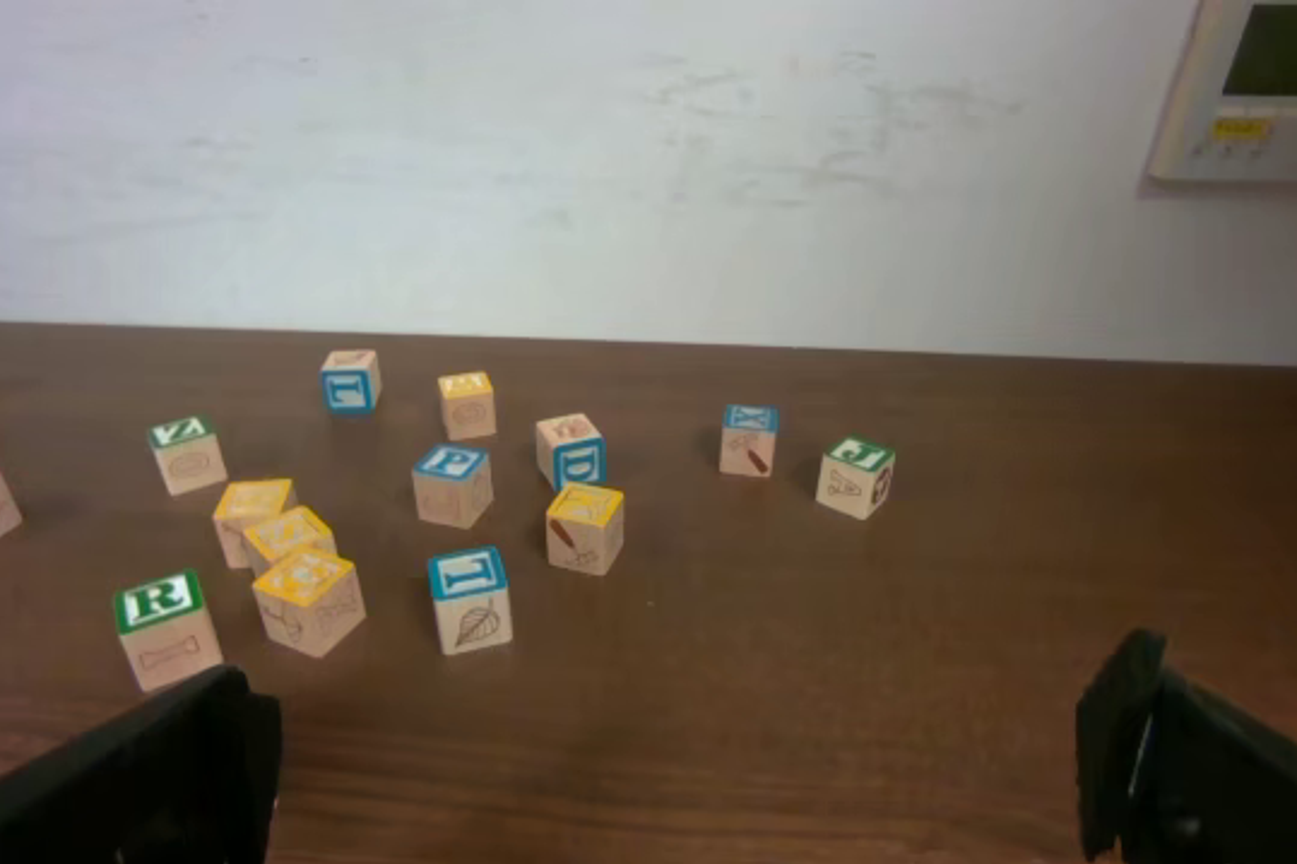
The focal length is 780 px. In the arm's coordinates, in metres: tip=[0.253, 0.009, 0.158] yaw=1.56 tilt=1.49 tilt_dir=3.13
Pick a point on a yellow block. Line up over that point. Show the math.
Yellow block: at (588, 504)
Spot straight below the gripper: below the picture
Error right in the picture ≈ -0.025 m
Error up in the picture ≈ 0.246 m
Picture right, in the arm's axes = (cos(yaw), sin(yaw)) = (cos(1.56), sin(1.56)) = (0.011, 1.000)
Picture up, in the arm's axes = (-sin(yaw), cos(yaw)) = (-1.000, 0.011)
Move = error right × picture right + error up × picture up = -0.025 × (0.011, 1.000) + 0.246 × (-1.000, 0.011) = (-0.246, -0.022) m
Goal = tip + move = (0.253, 0.009) + (-0.246, -0.022) = (0.007, -0.013) m
Length of the move = √((-0.246)² + (-0.022)²) = 0.247 m
Already lined up (within 0.02 m)? 0.247 ≥ 0.02, so no
